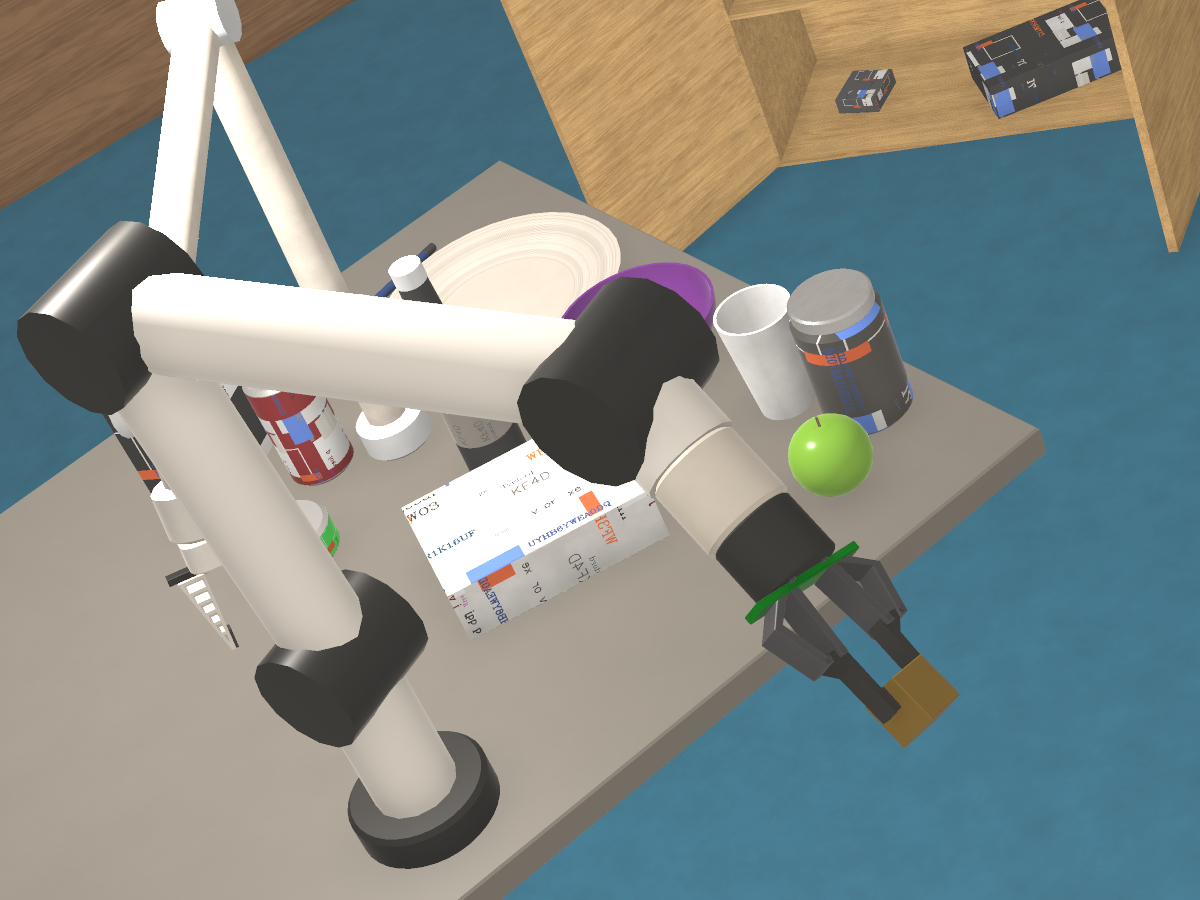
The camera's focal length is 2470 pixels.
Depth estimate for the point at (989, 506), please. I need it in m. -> 3.20 metres
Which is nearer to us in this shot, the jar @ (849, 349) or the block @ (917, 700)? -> the block
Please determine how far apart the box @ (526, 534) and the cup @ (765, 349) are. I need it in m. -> 0.26 metres
